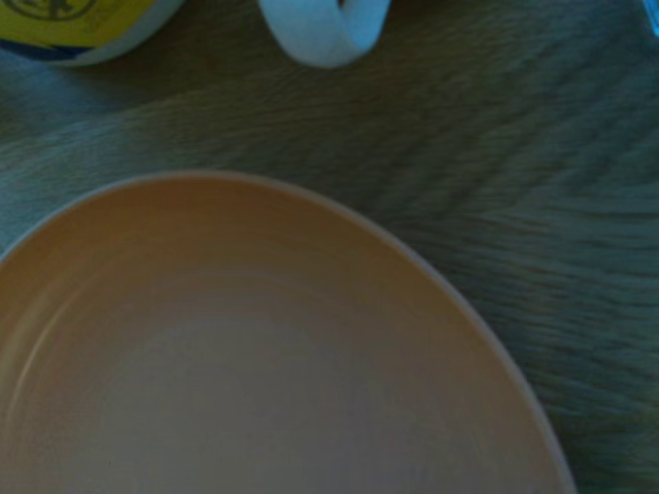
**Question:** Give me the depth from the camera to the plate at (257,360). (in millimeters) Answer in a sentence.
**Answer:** Along the camera's viewing axis, the plate at (257,360) is 180 millimeters out.

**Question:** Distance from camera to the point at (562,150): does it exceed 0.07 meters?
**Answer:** yes

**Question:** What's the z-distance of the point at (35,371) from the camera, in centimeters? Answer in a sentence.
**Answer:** The distance between the lens and the point at (35,371) is 20 centimeters.

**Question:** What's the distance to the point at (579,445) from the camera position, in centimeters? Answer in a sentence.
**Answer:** Seen from the camera, the point at (579,445) lies at a depth of 15 centimeters.

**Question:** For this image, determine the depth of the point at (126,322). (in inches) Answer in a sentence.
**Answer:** Along the camera's viewing axis, the point at (126,322) is 8 inches out.

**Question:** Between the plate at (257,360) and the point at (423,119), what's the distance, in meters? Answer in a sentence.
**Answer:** Measured point to point, the plate at (257,360) and the point at (423,119) are 0.08 meters apart.

